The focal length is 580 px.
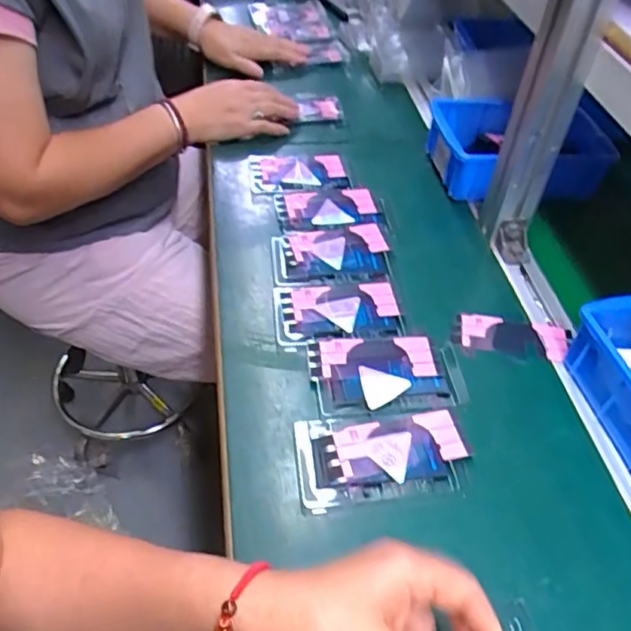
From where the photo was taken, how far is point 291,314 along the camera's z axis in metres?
0.54

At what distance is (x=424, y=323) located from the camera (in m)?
0.55

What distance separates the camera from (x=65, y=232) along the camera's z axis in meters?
0.76

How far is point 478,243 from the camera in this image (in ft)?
2.12

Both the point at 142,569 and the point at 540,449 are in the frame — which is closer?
the point at 142,569

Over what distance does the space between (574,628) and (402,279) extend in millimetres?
332

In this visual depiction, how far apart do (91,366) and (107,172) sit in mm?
651

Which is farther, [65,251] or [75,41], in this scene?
[65,251]

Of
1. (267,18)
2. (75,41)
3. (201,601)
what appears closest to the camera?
(201,601)

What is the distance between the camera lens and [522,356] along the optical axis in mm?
537

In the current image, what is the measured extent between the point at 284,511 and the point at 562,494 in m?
0.21

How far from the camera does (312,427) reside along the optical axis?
46.2 cm

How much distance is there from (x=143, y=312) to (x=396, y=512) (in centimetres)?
50.7

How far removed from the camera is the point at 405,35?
0.94m

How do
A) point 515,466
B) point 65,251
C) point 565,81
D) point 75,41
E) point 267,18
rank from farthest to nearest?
point 267,18 → point 65,251 → point 75,41 → point 565,81 → point 515,466

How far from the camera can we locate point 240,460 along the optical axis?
0.44 meters

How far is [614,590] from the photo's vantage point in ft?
1.30

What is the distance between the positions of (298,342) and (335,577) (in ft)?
0.81

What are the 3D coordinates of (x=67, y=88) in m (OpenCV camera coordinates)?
(-0.286, -0.262, 0.685)

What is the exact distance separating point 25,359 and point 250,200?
1001 mm

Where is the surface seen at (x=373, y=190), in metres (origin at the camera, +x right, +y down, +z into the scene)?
(0.069, -0.147, 0.686)

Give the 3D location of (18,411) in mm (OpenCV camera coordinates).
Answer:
(-653, 211, 1289)

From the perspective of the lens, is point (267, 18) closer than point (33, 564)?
No
